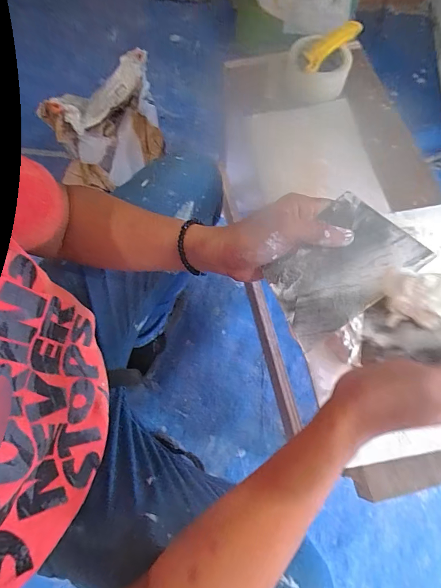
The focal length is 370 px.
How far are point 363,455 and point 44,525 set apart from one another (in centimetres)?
31.3

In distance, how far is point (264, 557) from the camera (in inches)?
11.11

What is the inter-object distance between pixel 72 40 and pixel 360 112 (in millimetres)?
1088

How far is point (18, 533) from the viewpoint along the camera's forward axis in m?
0.28

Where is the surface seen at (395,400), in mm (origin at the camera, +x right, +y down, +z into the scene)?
(126, 77, 265)

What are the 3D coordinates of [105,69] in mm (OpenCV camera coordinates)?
(-374, -728, 1185)

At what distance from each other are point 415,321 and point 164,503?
0.32m

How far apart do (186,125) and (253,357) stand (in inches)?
29.18

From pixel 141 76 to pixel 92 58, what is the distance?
60.1 cm

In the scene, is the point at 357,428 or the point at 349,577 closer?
the point at 357,428

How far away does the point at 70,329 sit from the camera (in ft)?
1.31

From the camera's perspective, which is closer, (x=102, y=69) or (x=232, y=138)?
(x=232, y=138)

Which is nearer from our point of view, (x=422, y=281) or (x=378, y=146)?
(x=422, y=281)

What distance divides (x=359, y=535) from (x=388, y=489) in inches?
18.31

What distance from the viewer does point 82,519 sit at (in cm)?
41.3

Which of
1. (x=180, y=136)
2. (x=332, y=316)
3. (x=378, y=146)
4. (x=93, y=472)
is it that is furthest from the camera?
(x=180, y=136)

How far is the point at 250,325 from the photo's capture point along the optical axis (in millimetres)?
896

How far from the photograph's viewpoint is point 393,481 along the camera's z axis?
1.280ft

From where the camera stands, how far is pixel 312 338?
351mm

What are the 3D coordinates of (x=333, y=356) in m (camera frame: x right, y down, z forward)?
(0.132, 0.073, 0.428)

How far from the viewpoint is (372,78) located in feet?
2.10

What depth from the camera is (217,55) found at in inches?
49.29

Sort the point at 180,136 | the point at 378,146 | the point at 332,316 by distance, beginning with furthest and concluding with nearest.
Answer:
the point at 180,136 → the point at 378,146 → the point at 332,316
